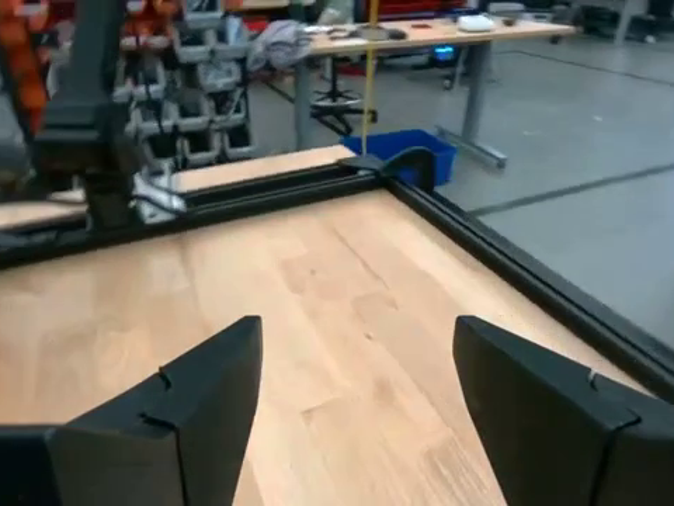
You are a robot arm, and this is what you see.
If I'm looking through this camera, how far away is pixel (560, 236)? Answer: approx. 7.0 ft
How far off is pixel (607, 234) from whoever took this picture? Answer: approx. 7.1 ft
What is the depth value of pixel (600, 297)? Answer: approx. 5.8 ft
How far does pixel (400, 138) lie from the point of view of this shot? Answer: approx. 8.7 ft
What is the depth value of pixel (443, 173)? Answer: approx. 8.3 ft
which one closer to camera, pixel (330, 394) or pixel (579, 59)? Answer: pixel (330, 394)
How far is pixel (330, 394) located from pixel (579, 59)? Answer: approx. 19.9 ft
